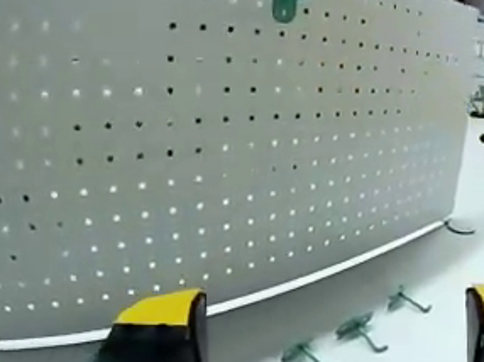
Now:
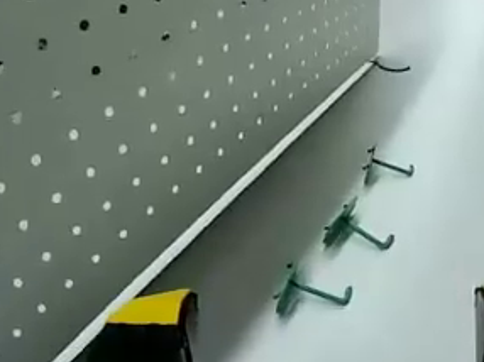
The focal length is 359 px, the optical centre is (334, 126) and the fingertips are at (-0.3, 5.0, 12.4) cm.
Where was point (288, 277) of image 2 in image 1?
[299, 343]
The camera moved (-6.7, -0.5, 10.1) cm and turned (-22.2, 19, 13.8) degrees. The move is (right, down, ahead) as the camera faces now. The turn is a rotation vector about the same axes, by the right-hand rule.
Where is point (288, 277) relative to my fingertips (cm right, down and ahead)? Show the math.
In image 1: (299, 343)
Lens distortion: too large to triangulate
Depth by eye ≈ 21.9 cm
Right of the camera ≈ -3.0 cm
Down from the camera ≈ 9.9 cm
From the fingertips = (right, down, depth) − fingertips = (-3.0, 9.9, 21.9) − (-0.3, 5.0, 12.4) = (-2.7, 4.9, 9.5) cm
Between the fingers? no
